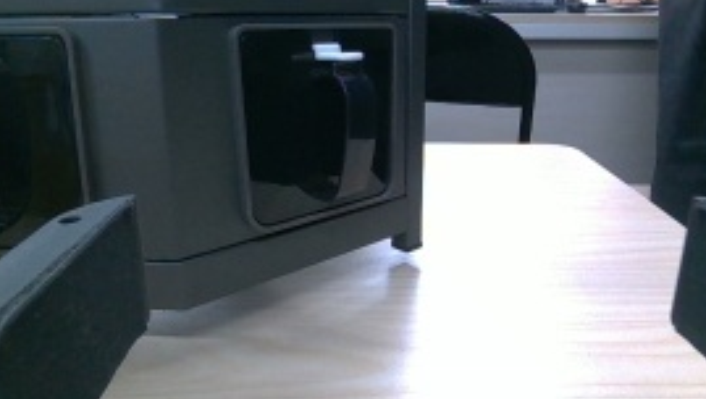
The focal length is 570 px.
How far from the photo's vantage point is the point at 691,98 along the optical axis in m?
1.234

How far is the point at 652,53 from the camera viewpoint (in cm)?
154.7

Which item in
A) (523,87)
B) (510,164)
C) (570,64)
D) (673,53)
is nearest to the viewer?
(510,164)

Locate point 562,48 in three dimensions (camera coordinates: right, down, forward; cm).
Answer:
(58.7, -42.3, 158.3)

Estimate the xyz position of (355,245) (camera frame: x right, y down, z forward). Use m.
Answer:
(0.001, 0.020, 0.253)

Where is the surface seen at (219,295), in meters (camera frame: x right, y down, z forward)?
(-0.048, 0.034, 0.208)

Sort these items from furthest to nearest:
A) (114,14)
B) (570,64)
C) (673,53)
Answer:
1. (570,64)
2. (673,53)
3. (114,14)

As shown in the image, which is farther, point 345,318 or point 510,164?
point 510,164

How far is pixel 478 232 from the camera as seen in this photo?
0.332m

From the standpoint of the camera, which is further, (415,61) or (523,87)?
(523,87)

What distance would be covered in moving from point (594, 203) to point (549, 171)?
0.078 metres

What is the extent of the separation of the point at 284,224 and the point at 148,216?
5.2 centimetres

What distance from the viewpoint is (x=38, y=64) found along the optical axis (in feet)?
0.615

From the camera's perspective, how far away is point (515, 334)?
224 millimetres

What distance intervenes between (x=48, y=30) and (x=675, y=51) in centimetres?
137.2

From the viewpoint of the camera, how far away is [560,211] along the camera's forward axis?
371 mm

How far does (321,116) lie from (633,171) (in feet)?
5.444

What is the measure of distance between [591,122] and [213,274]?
1627 mm

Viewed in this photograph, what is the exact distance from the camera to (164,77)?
0.589 ft

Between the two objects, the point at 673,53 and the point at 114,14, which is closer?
the point at 114,14

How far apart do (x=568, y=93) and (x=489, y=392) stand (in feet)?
5.189

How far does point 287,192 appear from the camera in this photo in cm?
22.3

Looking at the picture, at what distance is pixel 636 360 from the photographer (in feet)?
0.680
